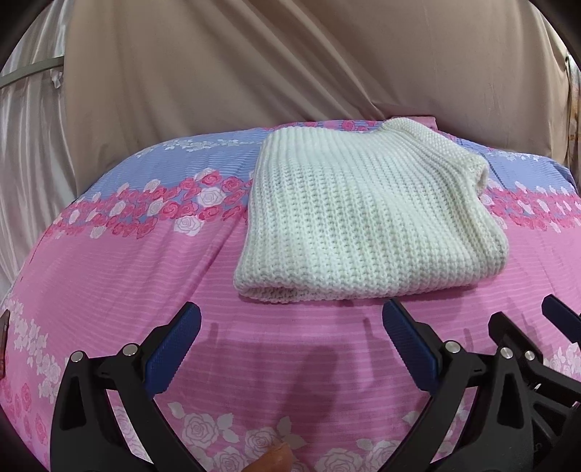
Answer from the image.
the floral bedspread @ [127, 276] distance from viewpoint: 182 mm
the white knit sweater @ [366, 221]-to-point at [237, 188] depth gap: 142 mm
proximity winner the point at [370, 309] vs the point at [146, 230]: The point at [370, 309]
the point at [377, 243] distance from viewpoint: 136 mm
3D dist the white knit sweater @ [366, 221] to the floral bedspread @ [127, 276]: 226 mm
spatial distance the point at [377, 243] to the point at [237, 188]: 205 mm
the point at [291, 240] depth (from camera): 141 mm
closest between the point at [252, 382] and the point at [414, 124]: The point at [252, 382]
